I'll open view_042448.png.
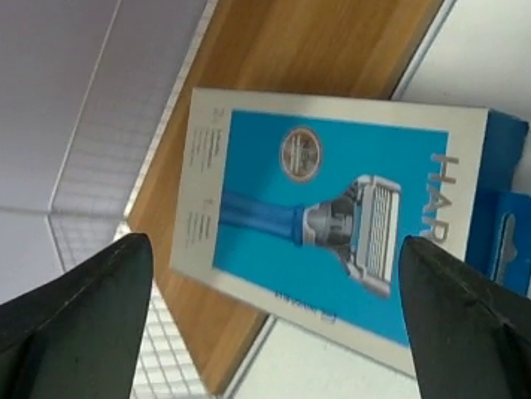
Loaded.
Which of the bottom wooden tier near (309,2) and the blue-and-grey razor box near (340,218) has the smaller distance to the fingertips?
the blue-and-grey razor box
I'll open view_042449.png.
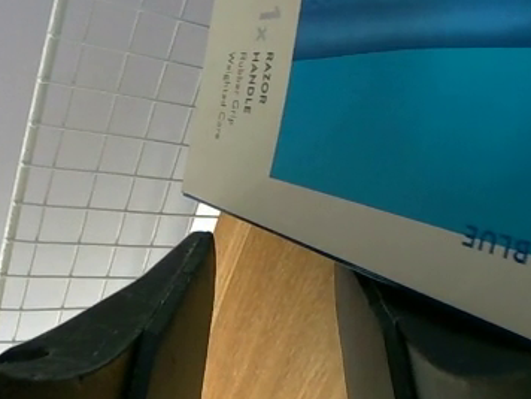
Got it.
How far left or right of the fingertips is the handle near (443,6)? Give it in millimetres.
30 mm right
